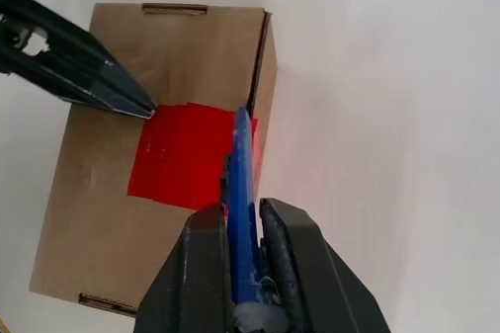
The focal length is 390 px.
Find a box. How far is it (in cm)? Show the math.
Location: (132, 176)
Edge pixels: (123, 312), (196, 5)
Size in pixels = √((196 − 123)² + (312 − 5)²) = 316 px
Actual size ≈ 13.3 cm
Distance from the camera = focal length × actual size ÷ size in pixels = 390 × 13.3 ÷ 316 = 16.4 cm
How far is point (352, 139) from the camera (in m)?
0.221
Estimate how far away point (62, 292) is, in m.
0.157
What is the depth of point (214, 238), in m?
0.073
